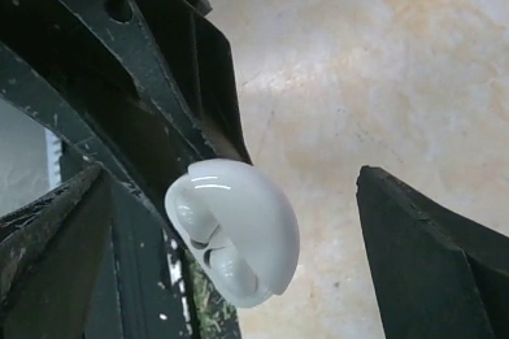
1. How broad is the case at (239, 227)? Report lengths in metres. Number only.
0.046
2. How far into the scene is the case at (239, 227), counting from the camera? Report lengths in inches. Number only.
5.7
